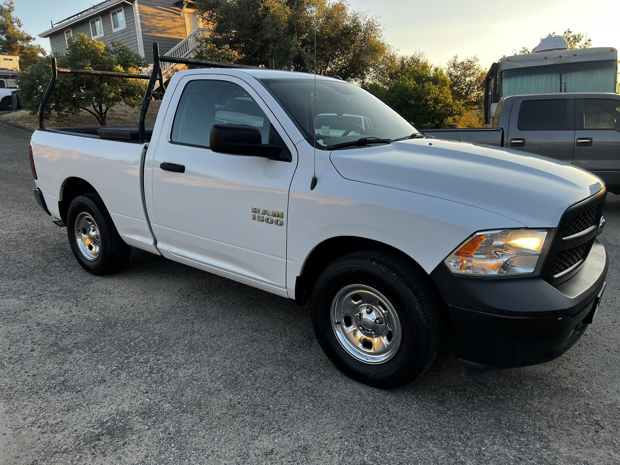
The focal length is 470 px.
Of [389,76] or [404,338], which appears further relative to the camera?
[389,76]

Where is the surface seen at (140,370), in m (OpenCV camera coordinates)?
(-1.12, 0.91, 3.08)

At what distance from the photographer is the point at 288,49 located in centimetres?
2014

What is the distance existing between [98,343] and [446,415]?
2.45m

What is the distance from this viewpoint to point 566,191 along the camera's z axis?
2.53 meters

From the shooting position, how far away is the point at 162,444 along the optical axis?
2.42 metres

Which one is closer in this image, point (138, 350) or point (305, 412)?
point (305, 412)

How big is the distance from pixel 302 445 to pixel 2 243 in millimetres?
5095

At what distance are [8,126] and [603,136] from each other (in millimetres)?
18827

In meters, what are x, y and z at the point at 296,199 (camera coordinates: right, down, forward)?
(-0.09, -0.21, 2.91)

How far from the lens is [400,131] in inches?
147

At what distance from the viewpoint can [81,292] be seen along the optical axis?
434cm

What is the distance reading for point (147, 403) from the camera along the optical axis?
2734 millimetres

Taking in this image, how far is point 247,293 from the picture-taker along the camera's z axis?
4301 millimetres

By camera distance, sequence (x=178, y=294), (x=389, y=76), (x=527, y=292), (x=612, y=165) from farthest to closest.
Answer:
(x=389, y=76)
(x=612, y=165)
(x=178, y=294)
(x=527, y=292)

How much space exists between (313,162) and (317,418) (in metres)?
1.51

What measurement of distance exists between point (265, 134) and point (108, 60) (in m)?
13.4

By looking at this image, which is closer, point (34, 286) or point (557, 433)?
point (557, 433)

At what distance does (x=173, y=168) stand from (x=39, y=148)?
7.41ft

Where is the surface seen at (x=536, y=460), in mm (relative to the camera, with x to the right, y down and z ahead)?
(1107, 1113, 2291)

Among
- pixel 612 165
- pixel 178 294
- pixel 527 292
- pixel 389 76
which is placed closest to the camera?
pixel 527 292

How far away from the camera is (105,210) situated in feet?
14.6

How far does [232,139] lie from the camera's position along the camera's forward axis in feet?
9.39
